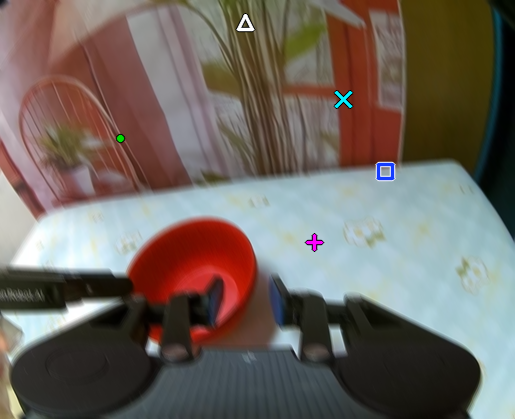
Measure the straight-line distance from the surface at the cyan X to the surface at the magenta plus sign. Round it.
8 inches.
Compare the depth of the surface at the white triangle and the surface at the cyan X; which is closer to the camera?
The surface at the white triangle.
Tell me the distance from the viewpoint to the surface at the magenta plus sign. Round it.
10 inches.
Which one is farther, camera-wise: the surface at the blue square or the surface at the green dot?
The surface at the green dot.
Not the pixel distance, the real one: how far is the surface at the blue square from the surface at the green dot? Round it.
19 inches.
